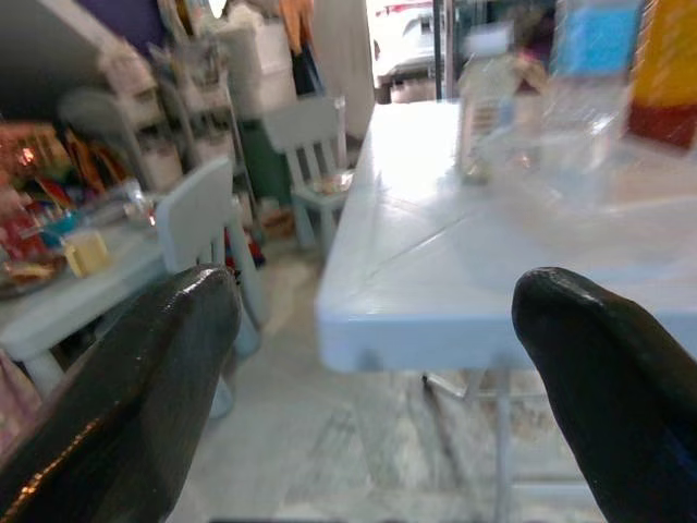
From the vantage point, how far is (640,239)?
312 mm

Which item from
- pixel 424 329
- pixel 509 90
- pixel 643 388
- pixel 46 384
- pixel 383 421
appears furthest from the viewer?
pixel 383 421

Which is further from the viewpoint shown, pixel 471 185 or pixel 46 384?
pixel 46 384

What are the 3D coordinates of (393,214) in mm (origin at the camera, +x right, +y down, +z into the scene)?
(41, -44, 408)

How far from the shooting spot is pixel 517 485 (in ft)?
2.987

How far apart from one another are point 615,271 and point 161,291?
0.285 m

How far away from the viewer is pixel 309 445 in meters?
1.057

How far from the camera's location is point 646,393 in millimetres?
64

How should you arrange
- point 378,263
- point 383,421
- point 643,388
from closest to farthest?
point 643,388 < point 378,263 < point 383,421

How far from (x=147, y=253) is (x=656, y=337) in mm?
1134

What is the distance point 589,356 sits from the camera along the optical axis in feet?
0.249

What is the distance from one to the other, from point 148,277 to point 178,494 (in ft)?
3.437

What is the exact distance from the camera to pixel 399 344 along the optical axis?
0.861ft

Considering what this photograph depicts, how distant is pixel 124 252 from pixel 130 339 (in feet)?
3.726

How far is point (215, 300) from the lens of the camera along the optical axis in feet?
0.292

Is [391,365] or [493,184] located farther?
[493,184]

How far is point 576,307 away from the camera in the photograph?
0.262ft

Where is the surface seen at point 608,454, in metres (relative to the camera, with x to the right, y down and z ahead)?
(0.043, 0.032, 0.072)

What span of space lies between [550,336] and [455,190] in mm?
373

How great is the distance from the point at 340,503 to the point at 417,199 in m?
0.759

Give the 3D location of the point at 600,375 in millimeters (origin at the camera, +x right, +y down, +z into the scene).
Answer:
(42, 19, 73)

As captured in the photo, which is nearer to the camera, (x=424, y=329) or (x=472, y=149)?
(x=424, y=329)

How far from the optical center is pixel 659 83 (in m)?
0.415
